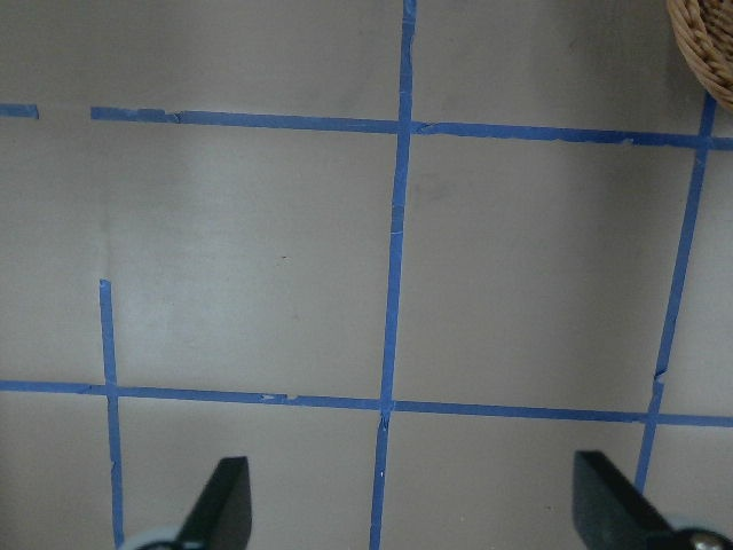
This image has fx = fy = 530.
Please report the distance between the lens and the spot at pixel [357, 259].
444 millimetres.
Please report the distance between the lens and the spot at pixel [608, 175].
425 millimetres.
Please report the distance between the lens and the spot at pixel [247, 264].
447 millimetres.
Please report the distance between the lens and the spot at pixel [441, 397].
471 millimetres.
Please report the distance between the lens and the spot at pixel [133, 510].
504 millimetres.
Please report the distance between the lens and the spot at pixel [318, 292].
451 millimetres.
